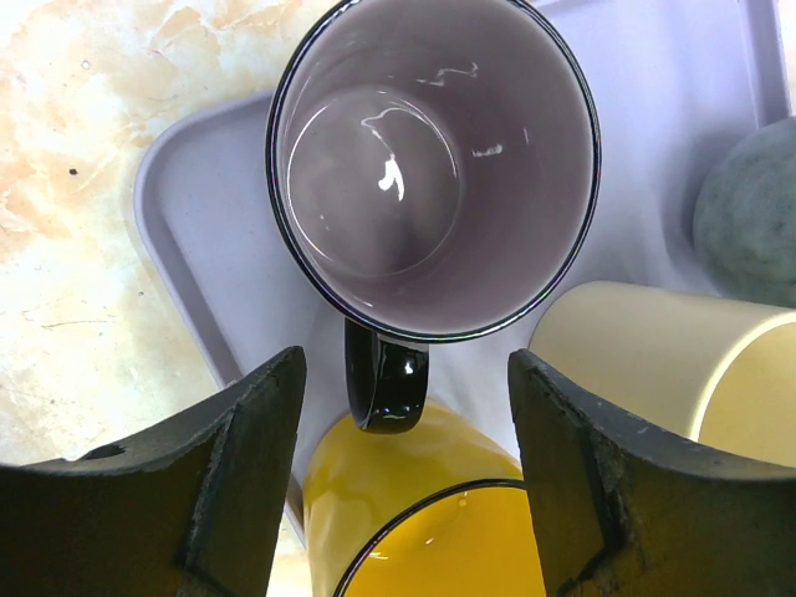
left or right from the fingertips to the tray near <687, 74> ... right
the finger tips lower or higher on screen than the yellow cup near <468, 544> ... higher
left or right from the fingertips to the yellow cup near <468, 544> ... right
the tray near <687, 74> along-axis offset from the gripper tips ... 15.8 cm
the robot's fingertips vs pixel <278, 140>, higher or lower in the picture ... lower
